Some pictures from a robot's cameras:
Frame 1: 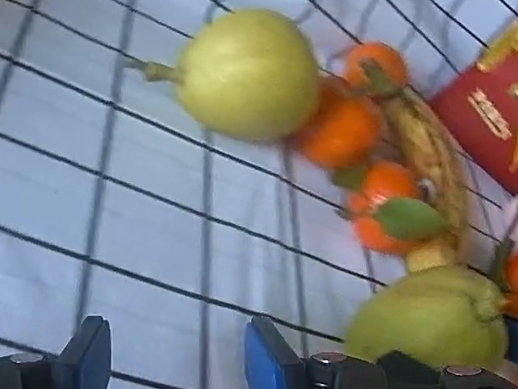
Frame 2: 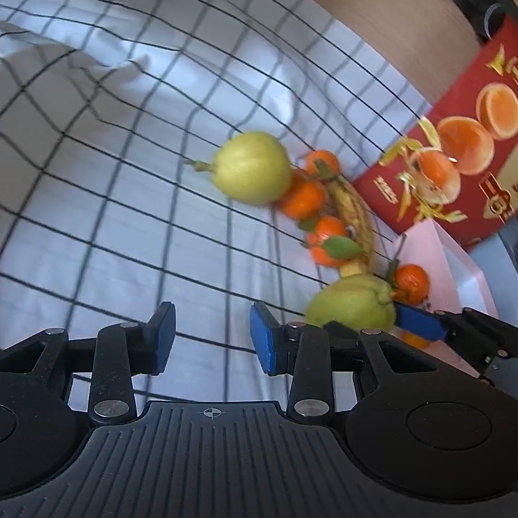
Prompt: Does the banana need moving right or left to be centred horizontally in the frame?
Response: left

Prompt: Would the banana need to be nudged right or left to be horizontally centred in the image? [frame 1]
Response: left

